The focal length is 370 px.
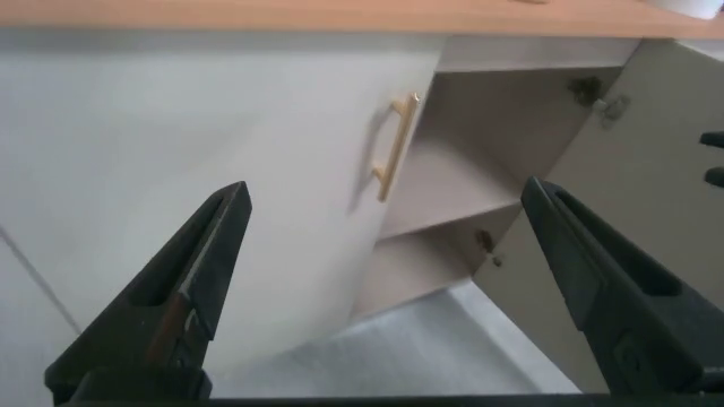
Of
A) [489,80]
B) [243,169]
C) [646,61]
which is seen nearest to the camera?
[243,169]

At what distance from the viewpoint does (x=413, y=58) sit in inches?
14.61

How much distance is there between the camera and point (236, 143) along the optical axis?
1.182 feet

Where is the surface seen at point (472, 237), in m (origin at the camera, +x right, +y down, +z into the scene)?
(0.293, 0.076, 0.965)

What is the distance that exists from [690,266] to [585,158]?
231mm

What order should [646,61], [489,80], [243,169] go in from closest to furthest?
[243,169] < [646,61] < [489,80]

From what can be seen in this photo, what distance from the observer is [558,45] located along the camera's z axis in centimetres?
45.8

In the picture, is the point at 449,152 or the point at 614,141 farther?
the point at 449,152

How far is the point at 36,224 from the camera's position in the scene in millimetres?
330

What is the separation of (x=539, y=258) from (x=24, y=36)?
0.853m

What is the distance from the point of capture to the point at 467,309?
1.040m

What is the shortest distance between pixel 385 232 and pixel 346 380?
0.414 metres

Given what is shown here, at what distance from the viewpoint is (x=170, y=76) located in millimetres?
284

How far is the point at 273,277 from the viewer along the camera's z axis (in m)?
0.585

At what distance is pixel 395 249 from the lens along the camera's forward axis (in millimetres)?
961

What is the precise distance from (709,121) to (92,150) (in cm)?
73.7

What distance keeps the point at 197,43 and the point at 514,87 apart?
2.260 feet

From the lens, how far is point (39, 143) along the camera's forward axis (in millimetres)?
278

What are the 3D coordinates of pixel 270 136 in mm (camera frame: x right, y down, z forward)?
(-91, -74, 373)

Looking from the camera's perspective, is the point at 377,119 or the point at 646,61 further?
the point at 646,61

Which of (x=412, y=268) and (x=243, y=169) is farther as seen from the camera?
(x=412, y=268)

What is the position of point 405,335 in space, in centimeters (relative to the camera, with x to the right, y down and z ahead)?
(11.6, 32.5, 94.4)

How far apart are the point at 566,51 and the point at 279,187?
1.329 ft
